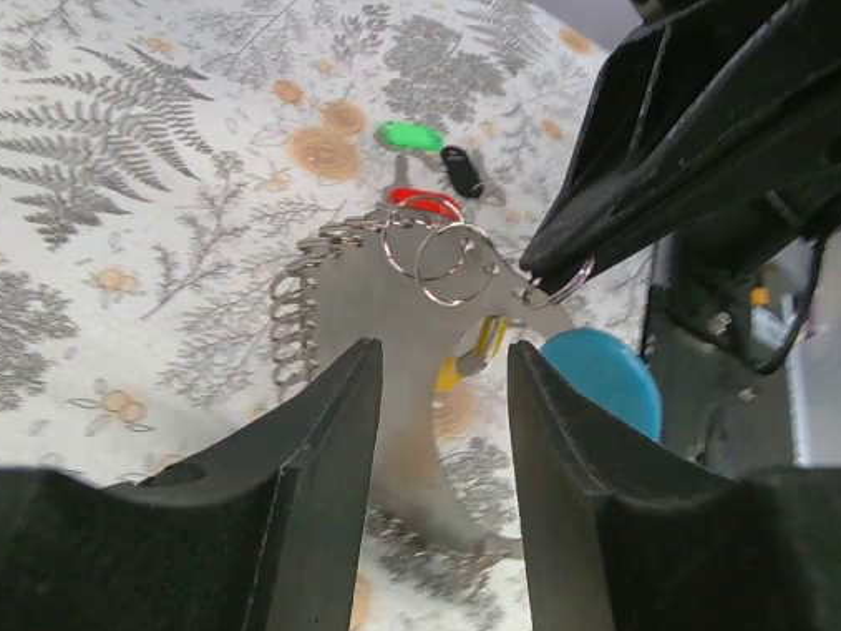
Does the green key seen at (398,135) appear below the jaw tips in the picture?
no
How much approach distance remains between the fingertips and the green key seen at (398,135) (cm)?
26.5 cm
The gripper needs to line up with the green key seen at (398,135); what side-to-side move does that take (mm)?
34 mm to the left
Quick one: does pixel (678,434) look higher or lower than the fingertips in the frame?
lower
